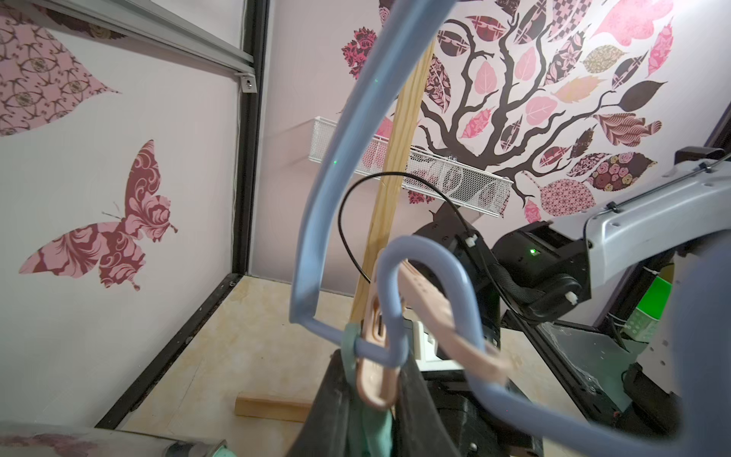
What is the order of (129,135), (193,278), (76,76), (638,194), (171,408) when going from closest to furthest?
(76,76)
(638,194)
(129,135)
(171,408)
(193,278)

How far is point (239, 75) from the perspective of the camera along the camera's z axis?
489 millimetres

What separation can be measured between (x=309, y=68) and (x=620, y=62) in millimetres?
656

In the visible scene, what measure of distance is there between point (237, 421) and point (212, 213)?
0.34 m

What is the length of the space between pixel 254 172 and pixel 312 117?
0.18 m

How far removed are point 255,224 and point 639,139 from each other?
0.94 metres

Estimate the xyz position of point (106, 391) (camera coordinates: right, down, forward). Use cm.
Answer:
(-33.2, 20.4, 32.2)

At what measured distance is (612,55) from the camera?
0.53m

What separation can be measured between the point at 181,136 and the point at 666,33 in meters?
0.93

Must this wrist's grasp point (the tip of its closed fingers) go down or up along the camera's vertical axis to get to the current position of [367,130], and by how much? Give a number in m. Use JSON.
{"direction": "up", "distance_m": 0.076}

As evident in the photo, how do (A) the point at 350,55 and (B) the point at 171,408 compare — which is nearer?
(B) the point at 171,408

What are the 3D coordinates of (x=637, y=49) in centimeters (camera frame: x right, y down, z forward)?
(56.0, -33.0, 52.7)

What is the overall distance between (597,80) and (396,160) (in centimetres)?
57.5

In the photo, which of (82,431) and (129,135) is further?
(129,135)

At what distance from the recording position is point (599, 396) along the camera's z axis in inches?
20.15

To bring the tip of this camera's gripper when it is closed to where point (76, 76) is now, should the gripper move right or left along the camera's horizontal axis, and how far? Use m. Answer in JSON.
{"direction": "left", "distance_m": 0.268}

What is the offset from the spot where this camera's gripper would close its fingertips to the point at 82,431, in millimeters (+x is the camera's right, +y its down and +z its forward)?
(-169, 67, 56)

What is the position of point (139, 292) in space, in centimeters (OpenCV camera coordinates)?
(-31.8, 9.6, 35.4)

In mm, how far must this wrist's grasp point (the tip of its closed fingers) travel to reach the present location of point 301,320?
30

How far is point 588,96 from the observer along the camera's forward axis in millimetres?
556

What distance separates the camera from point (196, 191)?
44.5 centimetres

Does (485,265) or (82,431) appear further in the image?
(485,265)

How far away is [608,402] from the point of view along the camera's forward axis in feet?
1.64

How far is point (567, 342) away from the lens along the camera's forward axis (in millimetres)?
656

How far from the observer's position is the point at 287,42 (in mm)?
524

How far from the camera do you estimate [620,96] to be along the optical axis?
556 millimetres

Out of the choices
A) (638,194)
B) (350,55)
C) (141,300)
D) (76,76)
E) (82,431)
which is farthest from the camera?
(350,55)
